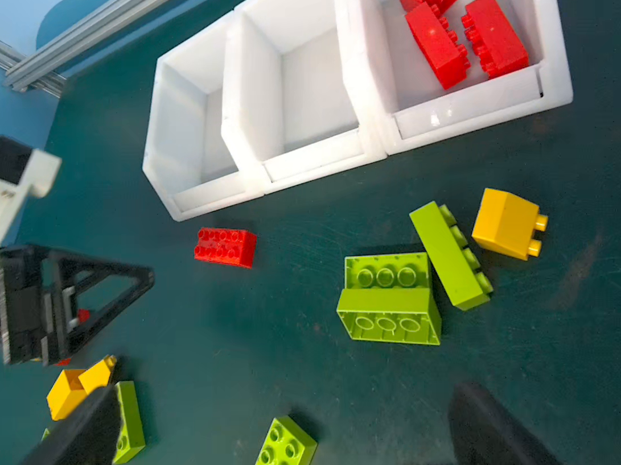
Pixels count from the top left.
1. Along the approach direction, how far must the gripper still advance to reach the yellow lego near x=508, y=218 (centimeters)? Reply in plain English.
Roughly 15.0cm.
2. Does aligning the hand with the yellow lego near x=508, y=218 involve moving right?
Yep.
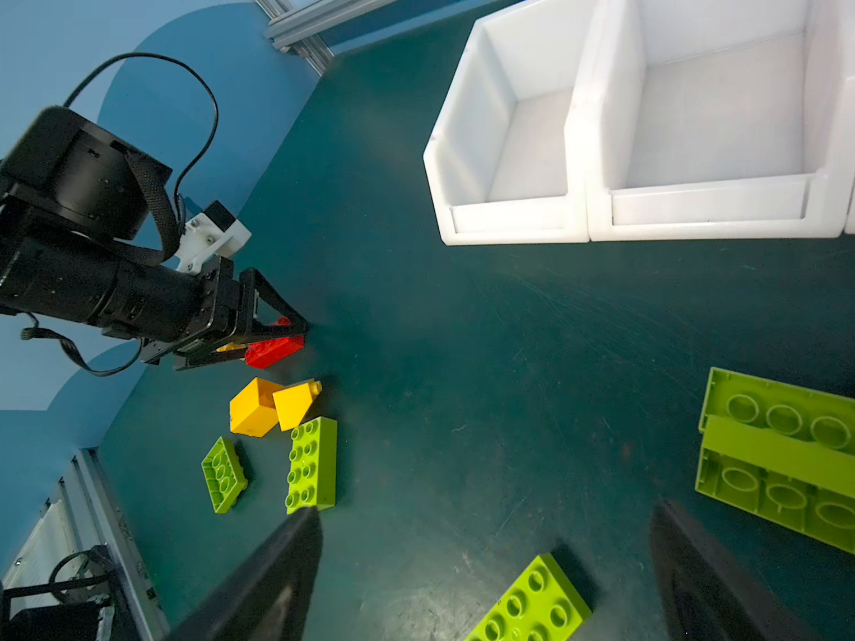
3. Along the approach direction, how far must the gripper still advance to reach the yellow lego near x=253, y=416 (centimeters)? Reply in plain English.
Roughly 21.2cm.
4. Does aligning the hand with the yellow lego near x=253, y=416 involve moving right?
Nope.
